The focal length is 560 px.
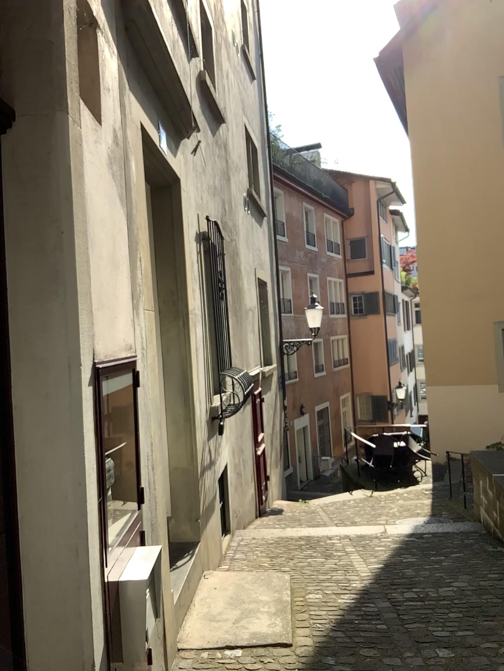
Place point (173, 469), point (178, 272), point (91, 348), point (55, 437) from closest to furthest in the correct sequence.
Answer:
point (55, 437) < point (91, 348) < point (173, 469) < point (178, 272)

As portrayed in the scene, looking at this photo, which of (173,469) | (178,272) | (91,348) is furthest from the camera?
(178,272)

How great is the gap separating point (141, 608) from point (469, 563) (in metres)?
3.21

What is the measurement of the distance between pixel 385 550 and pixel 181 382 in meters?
2.30

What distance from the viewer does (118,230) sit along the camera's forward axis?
234cm

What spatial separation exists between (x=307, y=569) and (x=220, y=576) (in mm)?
720

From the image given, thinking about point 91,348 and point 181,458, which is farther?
point 181,458

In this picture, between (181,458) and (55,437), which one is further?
(181,458)

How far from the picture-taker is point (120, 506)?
8.34ft

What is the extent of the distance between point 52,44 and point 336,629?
3.22m

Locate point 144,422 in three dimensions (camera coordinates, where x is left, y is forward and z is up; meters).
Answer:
(0.53, 2.74, -0.43)

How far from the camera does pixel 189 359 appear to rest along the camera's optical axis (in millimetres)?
4340

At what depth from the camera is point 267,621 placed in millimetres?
3348

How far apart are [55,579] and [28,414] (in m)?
0.53

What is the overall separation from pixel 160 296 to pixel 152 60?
170 cm

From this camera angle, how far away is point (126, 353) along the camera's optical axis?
7.83 ft

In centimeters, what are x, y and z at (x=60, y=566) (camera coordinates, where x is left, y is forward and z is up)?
(61, 177, -73)

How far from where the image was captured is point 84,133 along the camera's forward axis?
2.05 m

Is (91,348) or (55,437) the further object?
(91,348)

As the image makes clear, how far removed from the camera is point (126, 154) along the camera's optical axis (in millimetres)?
2539

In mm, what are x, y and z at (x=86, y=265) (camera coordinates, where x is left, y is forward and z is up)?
(554, 1874, 230)

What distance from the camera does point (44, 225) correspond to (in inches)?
69.6

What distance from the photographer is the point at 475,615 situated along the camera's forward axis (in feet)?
11.3
